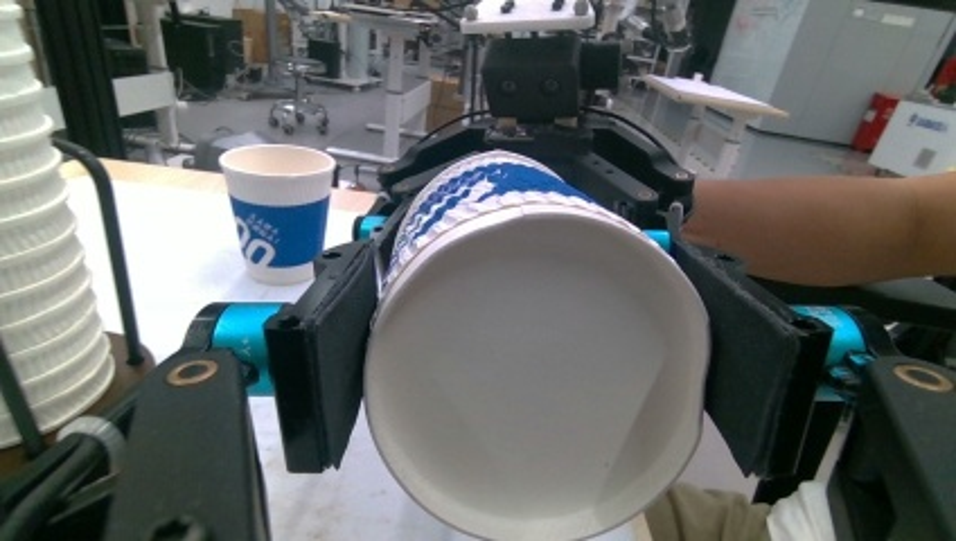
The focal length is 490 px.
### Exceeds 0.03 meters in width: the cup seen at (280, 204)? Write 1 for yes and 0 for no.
1

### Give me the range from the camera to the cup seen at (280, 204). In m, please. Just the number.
0.34

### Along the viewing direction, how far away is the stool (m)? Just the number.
3.18

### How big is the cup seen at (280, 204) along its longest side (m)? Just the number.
0.11

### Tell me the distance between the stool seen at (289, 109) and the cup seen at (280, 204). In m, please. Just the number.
3.20

